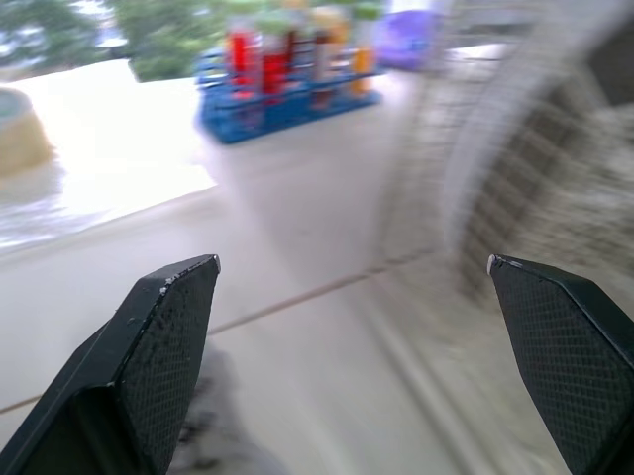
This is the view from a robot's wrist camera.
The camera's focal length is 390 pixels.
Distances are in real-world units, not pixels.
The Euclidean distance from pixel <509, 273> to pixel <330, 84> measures 32.6 centimeters.
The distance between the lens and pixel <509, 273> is 9.4 centimeters.
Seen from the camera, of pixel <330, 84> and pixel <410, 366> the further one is pixel <330, 84>.
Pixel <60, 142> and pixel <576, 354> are 39.8 centimeters apart.
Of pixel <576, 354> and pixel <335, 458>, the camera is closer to pixel <576, 354>.
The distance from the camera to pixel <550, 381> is 7.5 centimeters.
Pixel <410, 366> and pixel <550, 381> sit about 16.3 centimeters from each other.
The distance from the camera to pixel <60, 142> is 34.0 centimeters.
